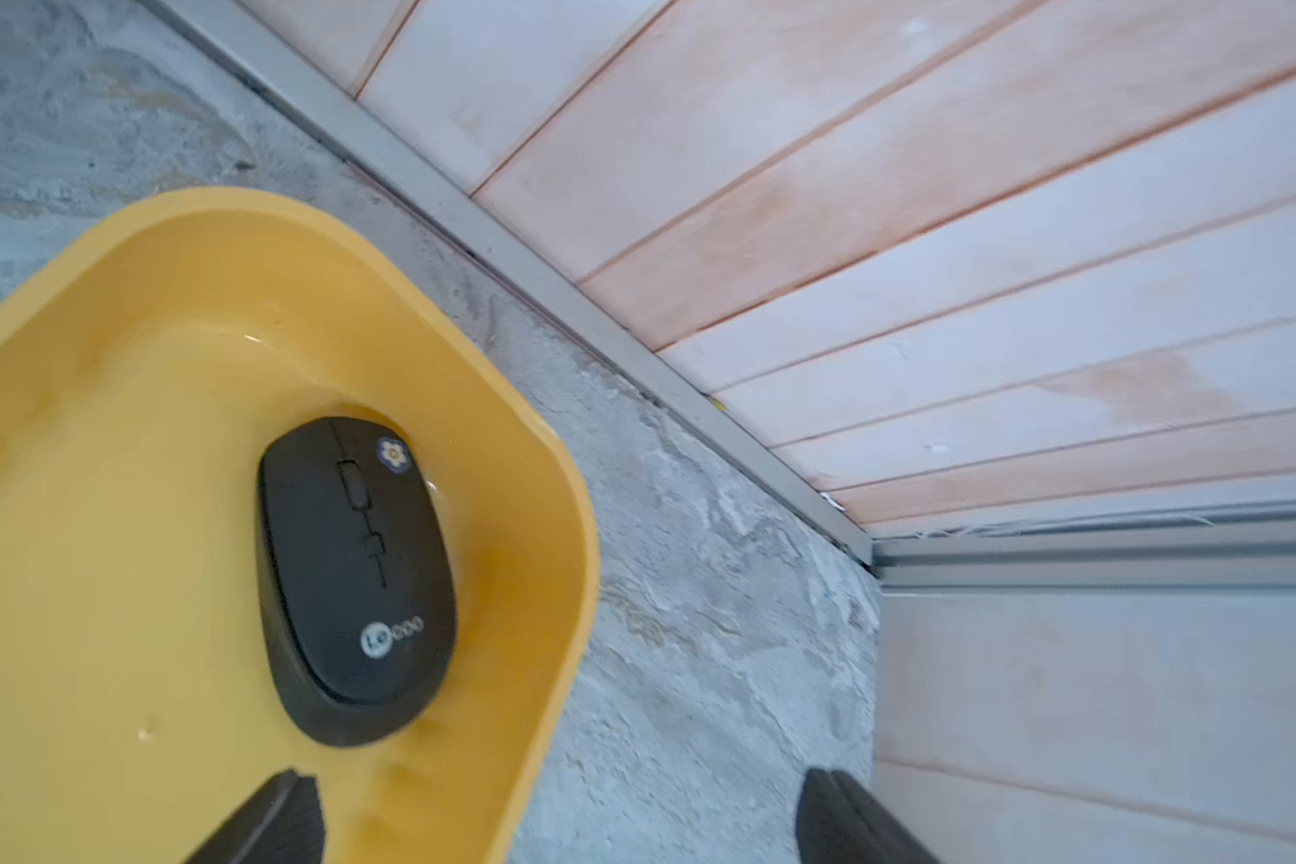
The black mouse is approximately 5.7 cm in width.
